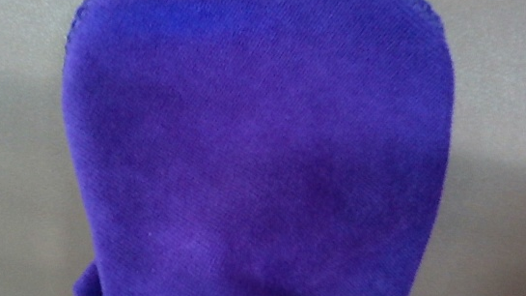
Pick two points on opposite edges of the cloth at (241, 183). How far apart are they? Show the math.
True span ~ 12.6 cm
Edges: (79, 183), (442, 183)
Span in pixels = 442 - 79 = 363 px
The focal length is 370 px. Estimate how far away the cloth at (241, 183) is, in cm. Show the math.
Depth = focal length * true span / span in pixels = 370 * 12.6 / 363 = 12.8 cm
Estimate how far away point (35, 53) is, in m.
0.14
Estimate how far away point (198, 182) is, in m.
0.12
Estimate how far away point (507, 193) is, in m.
0.14
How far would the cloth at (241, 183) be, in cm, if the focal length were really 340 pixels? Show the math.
Depth = focal length * true span / span in pixels = 340 * 12.6 / 363 = 11.8 cm
